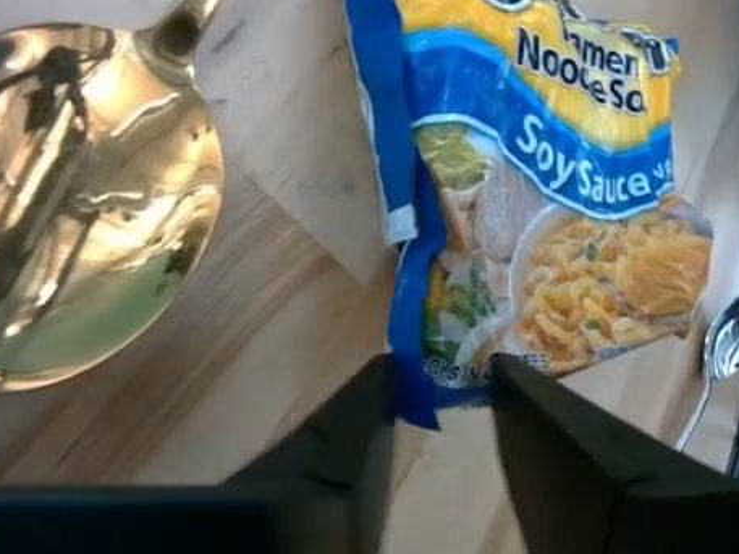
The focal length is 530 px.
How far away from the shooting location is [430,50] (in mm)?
102

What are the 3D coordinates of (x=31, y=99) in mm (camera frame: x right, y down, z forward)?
(-49, -26, 78)

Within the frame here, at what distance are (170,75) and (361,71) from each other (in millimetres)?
36

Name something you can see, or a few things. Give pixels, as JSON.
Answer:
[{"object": "gold spoon", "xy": [39, 230]}]

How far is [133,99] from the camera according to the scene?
8.5 cm

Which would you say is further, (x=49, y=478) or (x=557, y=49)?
(x=557, y=49)

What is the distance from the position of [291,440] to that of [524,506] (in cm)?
4.2

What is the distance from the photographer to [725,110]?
268 mm

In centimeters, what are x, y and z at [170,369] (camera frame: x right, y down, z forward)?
(-3.8, 1.8, 10.2)

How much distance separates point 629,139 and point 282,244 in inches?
3.86

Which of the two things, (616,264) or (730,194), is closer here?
(616,264)

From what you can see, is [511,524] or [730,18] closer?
[511,524]

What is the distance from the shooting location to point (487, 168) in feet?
0.340

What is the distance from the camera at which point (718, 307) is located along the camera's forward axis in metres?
0.272

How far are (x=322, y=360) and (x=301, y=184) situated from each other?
0.040m

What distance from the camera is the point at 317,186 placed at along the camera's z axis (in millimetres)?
120

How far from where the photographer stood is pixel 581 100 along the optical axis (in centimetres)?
12.5

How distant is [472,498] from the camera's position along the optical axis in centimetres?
15.6
